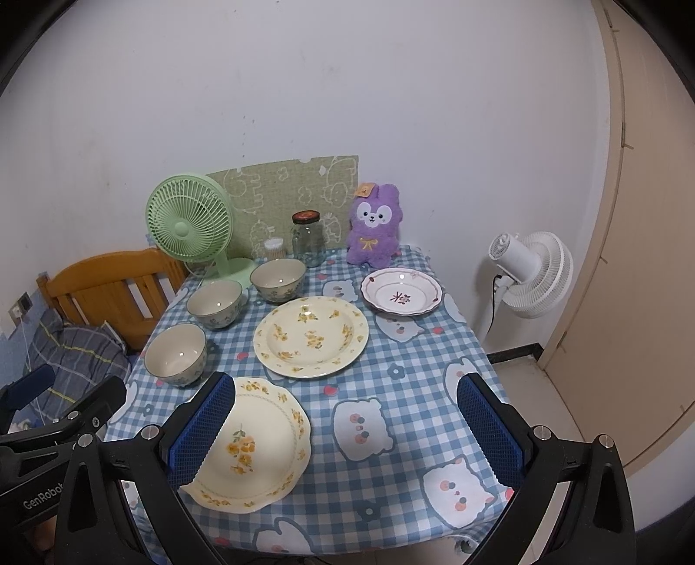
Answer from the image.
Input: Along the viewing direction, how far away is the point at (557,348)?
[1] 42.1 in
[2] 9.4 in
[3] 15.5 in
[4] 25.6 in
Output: [1]
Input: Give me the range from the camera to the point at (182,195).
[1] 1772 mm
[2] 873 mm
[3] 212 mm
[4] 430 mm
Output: [4]
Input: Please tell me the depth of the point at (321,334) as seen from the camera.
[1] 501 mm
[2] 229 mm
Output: [1]
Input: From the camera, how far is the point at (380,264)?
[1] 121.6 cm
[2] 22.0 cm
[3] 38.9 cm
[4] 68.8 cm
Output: [4]
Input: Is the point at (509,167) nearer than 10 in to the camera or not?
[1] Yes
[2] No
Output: [2]
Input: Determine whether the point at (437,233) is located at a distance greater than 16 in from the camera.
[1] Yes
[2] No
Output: [1]
